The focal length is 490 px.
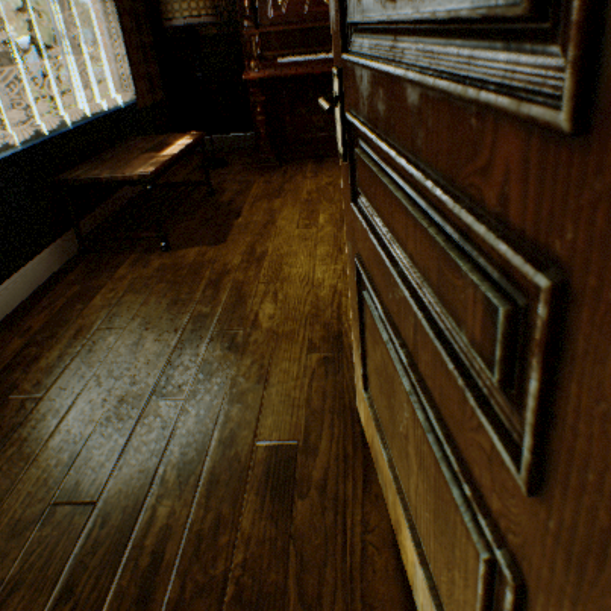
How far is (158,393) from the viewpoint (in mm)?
2033

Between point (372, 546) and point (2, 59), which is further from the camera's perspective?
point (2, 59)

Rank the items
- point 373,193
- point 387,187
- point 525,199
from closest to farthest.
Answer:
1. point 525,199
2. point 387,187
3. point 373,193

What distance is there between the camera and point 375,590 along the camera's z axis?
4.36 ft

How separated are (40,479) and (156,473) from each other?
398 mm

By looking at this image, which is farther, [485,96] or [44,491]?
[44,491]

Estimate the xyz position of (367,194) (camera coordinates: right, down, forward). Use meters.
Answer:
(0.14, -0.25, 1.03)

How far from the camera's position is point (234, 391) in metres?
2.00

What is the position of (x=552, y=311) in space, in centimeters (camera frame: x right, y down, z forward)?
(20, 0, 40)

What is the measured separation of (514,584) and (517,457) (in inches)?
6.3

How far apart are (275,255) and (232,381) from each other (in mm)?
1148

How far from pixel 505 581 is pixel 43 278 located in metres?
3.02

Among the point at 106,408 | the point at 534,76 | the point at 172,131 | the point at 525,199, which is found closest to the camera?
the point at 534,76

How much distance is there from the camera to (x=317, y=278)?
271 centimetres

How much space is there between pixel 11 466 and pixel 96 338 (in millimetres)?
738

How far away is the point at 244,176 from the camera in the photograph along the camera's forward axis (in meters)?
4.55

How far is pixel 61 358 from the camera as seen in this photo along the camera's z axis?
7.55 ft

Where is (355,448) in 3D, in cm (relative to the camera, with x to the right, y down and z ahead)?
(17, 46, 170)

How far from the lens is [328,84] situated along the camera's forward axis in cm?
448

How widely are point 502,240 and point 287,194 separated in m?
3.64

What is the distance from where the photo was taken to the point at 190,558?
57.0 inches

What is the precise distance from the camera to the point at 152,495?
5.36 feet

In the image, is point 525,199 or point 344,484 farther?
point 344,484
